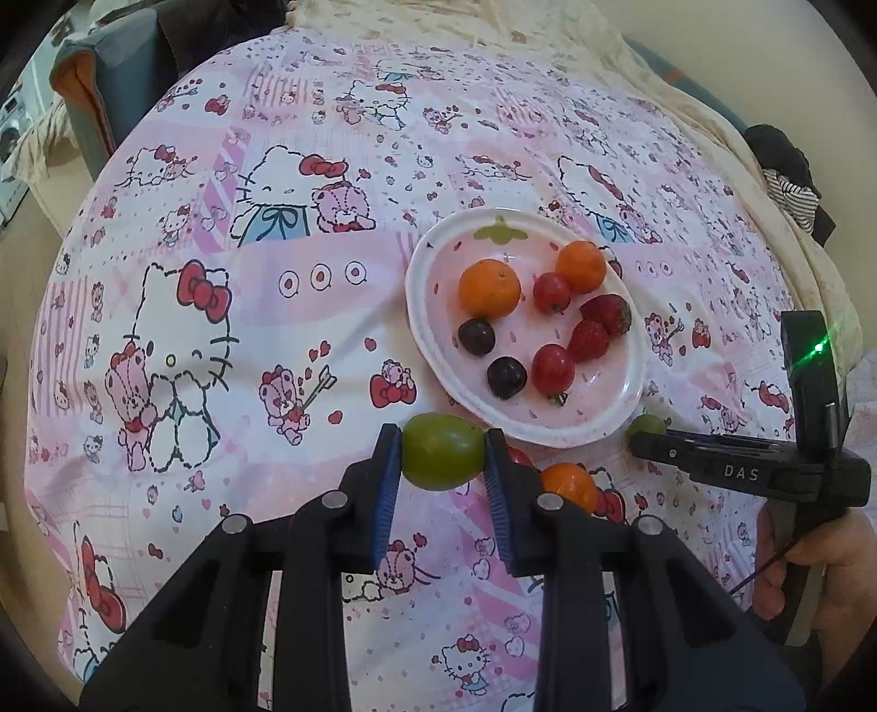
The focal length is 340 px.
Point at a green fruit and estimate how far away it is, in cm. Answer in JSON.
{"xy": [443, 448], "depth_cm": 11.3}
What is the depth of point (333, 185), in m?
0.236
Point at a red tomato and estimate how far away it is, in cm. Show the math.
Position in the image: (552, 372)
Edge pixels: (546, 395), (559, 345)
Size in the image = √((559 - 546)² + (395 - 345)²) = 52 px
Real size ≈ 3.5 cm
Depth = focal length · real size / size in the image = 340 · 3.5 / 52 = 22.9 cm
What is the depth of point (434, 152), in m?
0.299
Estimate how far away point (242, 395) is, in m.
0.174
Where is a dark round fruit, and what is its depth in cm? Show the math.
Position in the image: (476, 334)
Edge pixels: (467, 321), (488, 353)
Size in the image = √((488 - 467)² + (353 - 321)²) = 38 px
Real size ≈ 2.5 cm
Depth = focal length · real size / size in the image = 340 · 2.5 / 38 = 22.4 cm
